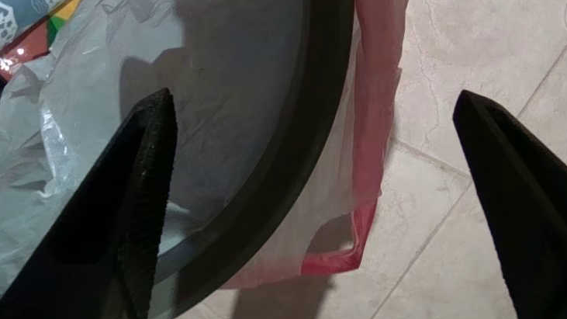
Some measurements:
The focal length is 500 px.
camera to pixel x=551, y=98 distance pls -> About 45 centimetres
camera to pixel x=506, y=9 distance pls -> About 42 centimetres
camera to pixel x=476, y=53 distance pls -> About 43 centimetres
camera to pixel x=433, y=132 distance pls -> About 46 centimetres
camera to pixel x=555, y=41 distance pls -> About 43 centimetres
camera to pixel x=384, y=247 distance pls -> About 52 centimetres
